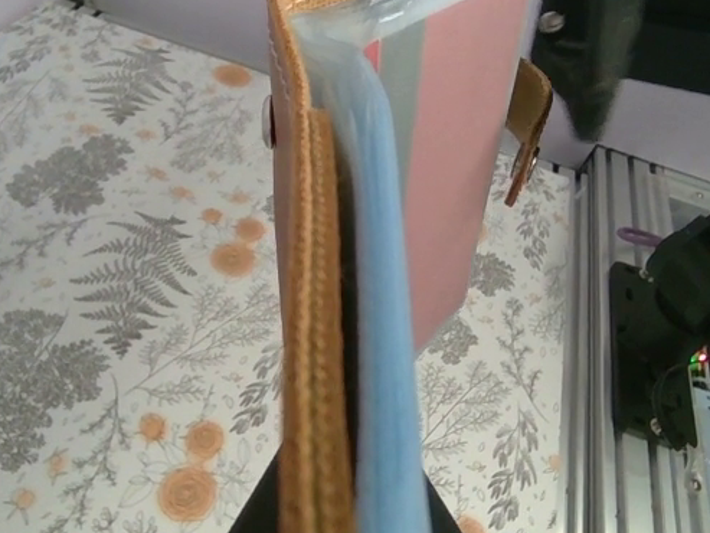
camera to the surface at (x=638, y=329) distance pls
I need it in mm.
580
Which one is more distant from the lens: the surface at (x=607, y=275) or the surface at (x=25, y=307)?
surface at (x=607, y=275)
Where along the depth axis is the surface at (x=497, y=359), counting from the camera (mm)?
565
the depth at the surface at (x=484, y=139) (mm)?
133
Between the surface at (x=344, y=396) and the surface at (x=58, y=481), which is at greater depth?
surface at (x=58, y=481)
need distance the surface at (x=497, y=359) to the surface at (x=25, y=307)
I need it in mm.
403
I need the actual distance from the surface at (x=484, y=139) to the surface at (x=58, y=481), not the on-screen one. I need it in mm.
405
